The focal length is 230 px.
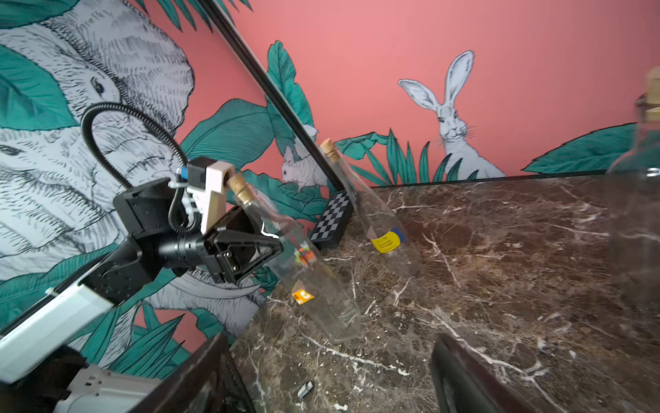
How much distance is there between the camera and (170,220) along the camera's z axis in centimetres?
31.0

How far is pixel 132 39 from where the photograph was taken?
25.00 inches

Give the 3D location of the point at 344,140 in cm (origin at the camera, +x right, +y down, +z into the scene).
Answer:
(6.3, -24.2, 84.1)

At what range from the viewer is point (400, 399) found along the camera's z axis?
15.02 inches

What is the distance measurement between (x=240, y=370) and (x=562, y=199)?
84.7cm

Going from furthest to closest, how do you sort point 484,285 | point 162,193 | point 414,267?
point 414,267 → point 484,285 → point 162,193

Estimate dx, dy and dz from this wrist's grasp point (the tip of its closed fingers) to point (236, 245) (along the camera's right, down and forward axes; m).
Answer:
(-0.112, -0.013, 0.190)

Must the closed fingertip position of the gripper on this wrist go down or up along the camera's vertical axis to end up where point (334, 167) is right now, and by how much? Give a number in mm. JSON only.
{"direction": "up", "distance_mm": 126}

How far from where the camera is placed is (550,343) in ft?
1.043

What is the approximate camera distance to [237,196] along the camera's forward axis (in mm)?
302

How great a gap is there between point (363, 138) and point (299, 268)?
22.68 inches

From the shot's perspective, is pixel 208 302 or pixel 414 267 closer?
pixel 414 267

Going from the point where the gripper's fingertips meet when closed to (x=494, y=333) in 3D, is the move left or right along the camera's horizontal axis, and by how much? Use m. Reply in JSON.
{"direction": "right", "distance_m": 0.264}

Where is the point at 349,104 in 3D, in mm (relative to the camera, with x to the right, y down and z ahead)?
(71, -308, 712)

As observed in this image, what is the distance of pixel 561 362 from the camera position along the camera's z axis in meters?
0.300

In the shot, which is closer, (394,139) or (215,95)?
(394,139)

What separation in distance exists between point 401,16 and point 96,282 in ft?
2.218

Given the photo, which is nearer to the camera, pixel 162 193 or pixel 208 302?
pixel 162 193

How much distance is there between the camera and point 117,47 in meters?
0.618

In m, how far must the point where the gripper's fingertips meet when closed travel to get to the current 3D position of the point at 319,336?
0.529

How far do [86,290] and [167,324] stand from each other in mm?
481

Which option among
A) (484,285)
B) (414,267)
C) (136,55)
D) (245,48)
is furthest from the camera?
(245,48)

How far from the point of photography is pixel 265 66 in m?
0.814

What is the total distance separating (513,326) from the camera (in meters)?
0.354

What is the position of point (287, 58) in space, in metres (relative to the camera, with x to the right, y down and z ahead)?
(-0.125, -0.454, 0.730)

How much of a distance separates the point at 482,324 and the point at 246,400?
1.824ft

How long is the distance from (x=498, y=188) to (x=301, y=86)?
0.642 meters
